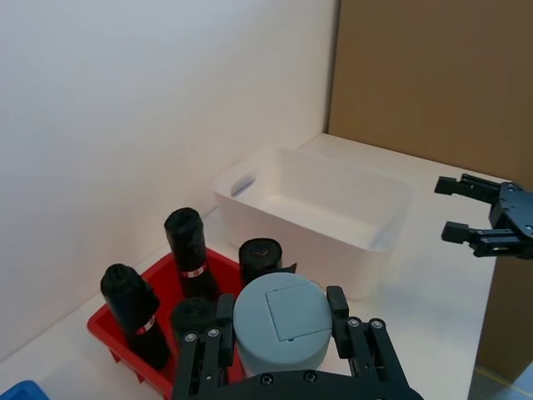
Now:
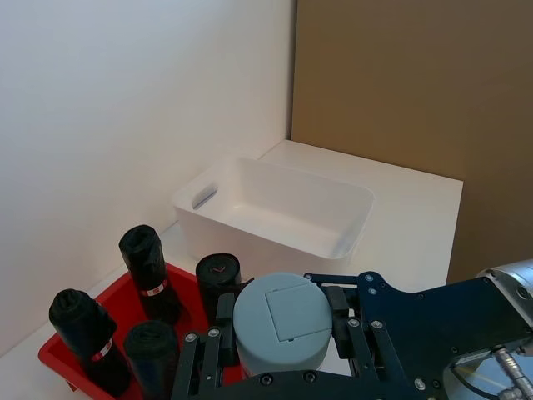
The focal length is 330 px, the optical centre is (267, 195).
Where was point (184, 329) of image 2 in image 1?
hidden
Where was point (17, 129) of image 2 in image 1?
[75, 111]
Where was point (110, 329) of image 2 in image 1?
[153, 306]
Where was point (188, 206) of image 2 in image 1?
[227, 193]
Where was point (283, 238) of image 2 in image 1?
[319, 231]
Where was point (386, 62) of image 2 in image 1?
[432, 54]
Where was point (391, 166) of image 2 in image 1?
[432, 163]
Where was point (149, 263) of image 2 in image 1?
[192, 245]
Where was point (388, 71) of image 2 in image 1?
[434, 63]
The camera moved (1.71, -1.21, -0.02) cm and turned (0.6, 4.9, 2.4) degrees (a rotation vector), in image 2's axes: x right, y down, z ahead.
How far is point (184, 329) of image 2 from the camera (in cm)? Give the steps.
In image 1: hidden, so can't triangulate
Depth: about 45.8 cm
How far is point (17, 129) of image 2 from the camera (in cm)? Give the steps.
In image 1: (75, 111)
Lens distortion: small
Without the rotation = (75, 111) rotated by (-0.6, -4.9, -2.4) degrees = (32, 119)
Shift in x = 32 - 17 = 15 px
Pixels from centre = 32 - 267 = -235 px
Depth = (focal length * move right - pixels from centre * move ahead) / shift = (330 * 1.71 - (-235) * (-0.02)) / 15 = (564.3 - 4.7) / 15 = 559.6 / 15 = 37.3 cm
